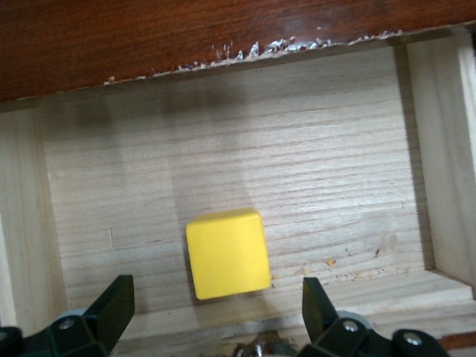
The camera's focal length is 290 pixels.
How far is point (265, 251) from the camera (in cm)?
18.5
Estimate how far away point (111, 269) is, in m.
0.231
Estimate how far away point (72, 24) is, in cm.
14.7
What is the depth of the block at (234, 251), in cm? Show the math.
Actual size: about 4.9 cm
Opposite edges: (189, 259), (265, 247)
Size in pixels = sqrt((265 - 189)^2 + (259 - 247)^2) = 77 px
Distance from the camera = focal length * actual size / size in pixels = 290 * 4.9 / 77 = 18.5 cm
